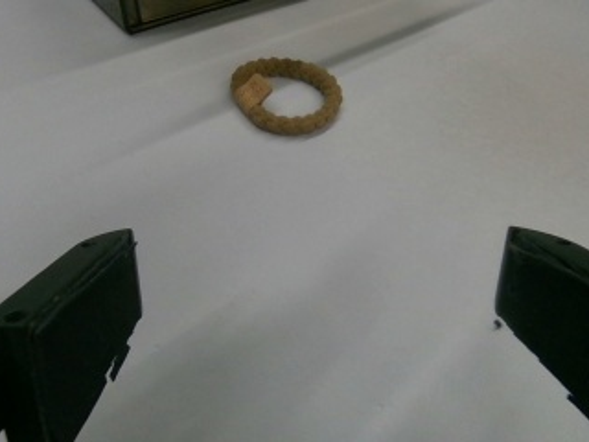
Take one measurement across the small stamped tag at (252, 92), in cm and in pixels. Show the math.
Real size ≈ 1.8 cm
Endpoints: (238, 104), (267, 81)
Size in the image = √((267 - 238)² + (104 - 81)²) = 37 px
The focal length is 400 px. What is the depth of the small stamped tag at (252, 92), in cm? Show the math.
Depth = focal length · real size / size in the image = 400 · 1.8 / 37 = 19.5 cm
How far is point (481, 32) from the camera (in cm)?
27.7
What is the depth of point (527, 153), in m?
0.203
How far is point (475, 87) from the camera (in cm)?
23.5
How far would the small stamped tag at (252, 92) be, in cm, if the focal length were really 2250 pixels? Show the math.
Depth = focal length · real size / size in the image = 2250 · 1.8 / 37 = 109.5 cm
